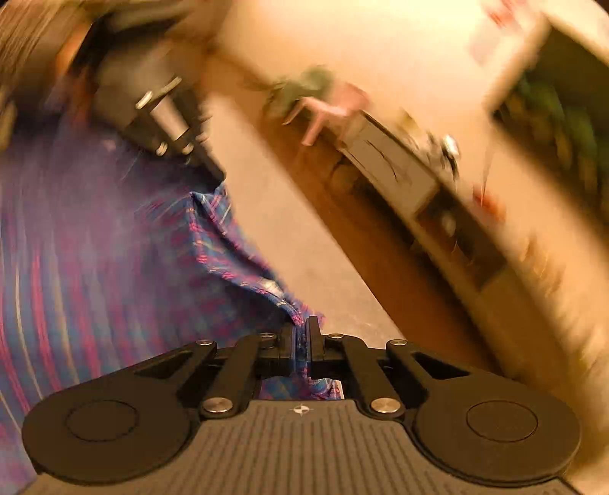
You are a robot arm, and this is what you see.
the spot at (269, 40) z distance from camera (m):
2.60
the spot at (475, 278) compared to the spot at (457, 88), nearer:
spot at (475, 278)
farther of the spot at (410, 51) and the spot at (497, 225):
spot at (410, 51)
